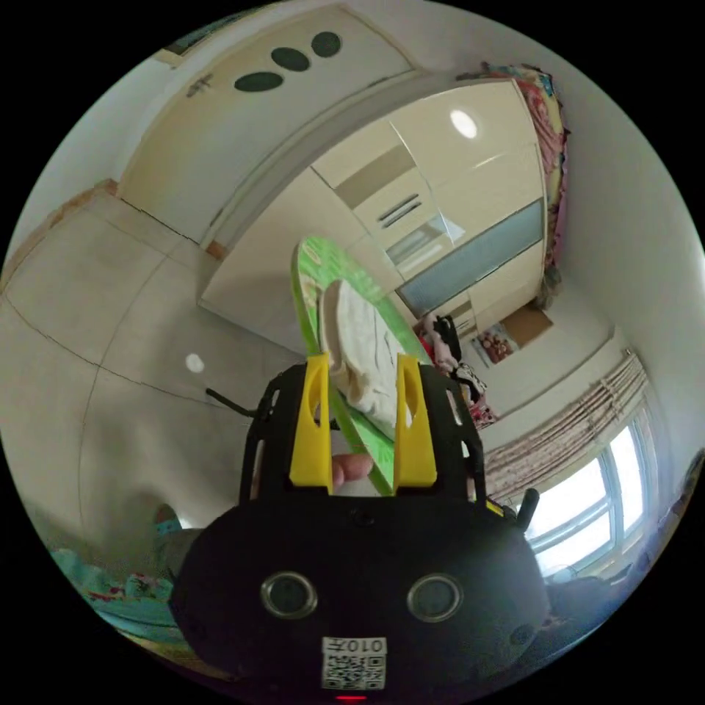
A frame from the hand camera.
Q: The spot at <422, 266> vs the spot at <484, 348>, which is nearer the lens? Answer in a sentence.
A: Looking at the spot at <422, 266> and the spot at <484, 348>, the camera sits closer to the spot at <422, 266>.
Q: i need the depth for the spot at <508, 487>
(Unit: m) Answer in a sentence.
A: The camera sees the spot at <508, 487> at a depth of 1.61 m.
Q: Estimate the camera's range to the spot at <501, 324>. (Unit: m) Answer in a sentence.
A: In camera coordinates, the spot at <501, 324> has a depth of 2.35 m.
